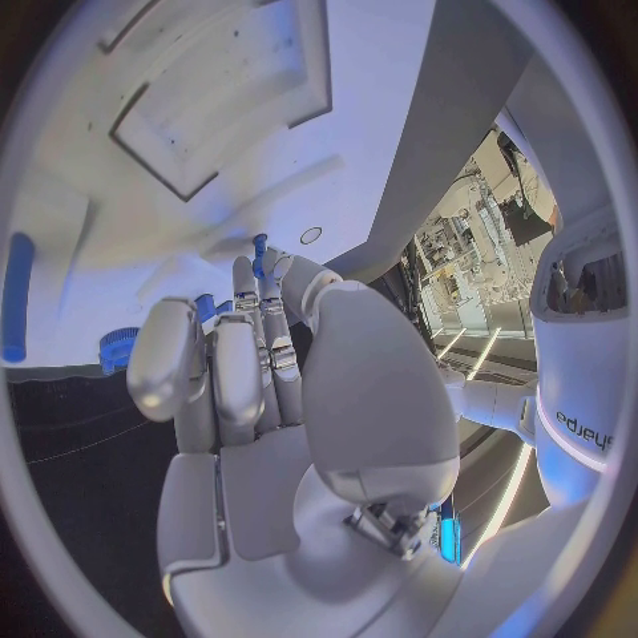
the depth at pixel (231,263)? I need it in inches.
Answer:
5.6 in
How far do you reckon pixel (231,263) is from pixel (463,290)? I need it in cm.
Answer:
434.0 cm
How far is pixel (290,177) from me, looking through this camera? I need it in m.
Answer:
0.095 m
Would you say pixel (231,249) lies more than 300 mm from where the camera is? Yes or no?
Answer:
No
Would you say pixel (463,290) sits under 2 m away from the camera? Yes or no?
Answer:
No
